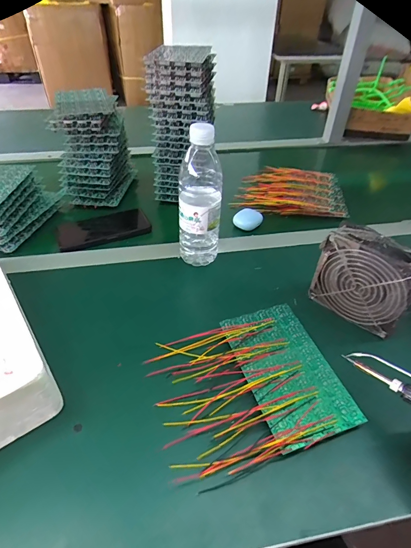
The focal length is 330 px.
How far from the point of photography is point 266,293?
0.532m

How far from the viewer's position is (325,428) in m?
0.349

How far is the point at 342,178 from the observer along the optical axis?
118.9 cm

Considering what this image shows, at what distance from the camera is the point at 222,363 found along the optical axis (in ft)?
1.341

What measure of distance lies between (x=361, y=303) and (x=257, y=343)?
15.2 cm

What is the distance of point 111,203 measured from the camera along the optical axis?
682 millimetres

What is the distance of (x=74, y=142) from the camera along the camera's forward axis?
63.9 cm

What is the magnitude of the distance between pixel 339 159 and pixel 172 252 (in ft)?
2.430

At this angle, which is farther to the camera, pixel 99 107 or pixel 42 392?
pixel 99 107

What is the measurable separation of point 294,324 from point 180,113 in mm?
404

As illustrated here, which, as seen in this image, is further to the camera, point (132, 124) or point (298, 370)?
point (132, 124)

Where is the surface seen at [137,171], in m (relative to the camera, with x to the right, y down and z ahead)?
(-0.165, -0.249, 0.804)

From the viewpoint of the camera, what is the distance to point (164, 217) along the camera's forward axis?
73.6cm

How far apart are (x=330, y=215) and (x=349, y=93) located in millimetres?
440

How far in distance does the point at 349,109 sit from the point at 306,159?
165 millimetres

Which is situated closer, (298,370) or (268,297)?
(298,370)

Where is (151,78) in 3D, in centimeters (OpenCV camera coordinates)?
(-9.1, -32.8, 55.7)

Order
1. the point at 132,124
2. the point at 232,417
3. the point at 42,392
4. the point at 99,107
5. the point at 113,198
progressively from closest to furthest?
the point at 42,392 < the point at 232,417 < the point at 99,107 < the point at 113,198 < the point at 132,124

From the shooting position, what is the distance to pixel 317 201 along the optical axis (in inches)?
27.17

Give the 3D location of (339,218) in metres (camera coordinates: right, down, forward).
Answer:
(0.267, -0.111, 0.660)

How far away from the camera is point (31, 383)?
1.018 feet

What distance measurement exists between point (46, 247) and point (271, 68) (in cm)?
239.8

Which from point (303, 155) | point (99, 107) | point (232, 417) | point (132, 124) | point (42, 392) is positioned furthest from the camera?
point (132, 124)
